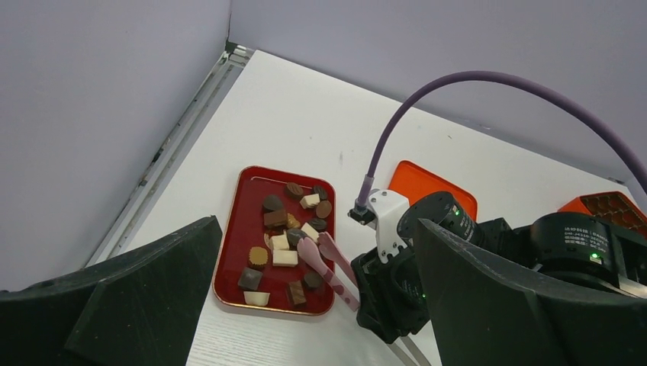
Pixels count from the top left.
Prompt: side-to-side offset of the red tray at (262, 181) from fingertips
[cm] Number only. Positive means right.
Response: -11.2

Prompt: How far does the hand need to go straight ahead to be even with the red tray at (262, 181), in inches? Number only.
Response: 11.3

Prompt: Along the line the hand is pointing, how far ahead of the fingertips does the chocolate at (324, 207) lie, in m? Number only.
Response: 0.243

